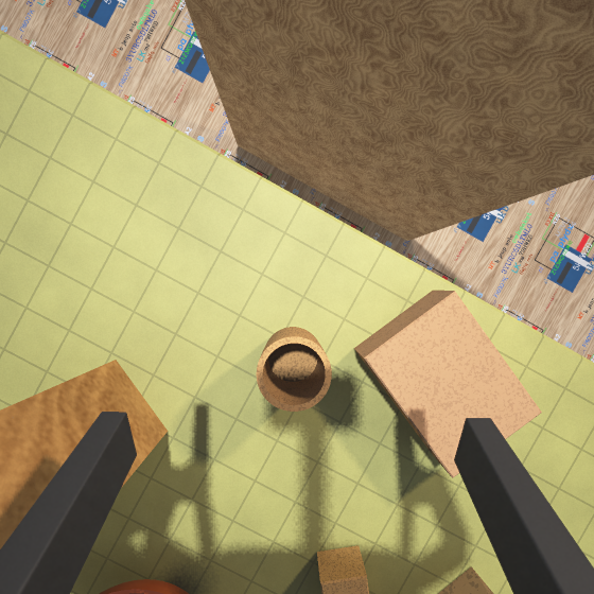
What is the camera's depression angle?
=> 88 degrees
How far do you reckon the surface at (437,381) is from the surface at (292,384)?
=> 3 in
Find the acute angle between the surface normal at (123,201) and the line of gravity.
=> 0 degrees
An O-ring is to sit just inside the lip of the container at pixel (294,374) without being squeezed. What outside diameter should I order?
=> 1 in
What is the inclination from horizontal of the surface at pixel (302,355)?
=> 0 degrees
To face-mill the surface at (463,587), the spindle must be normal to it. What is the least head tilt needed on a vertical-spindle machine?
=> 90 degrees
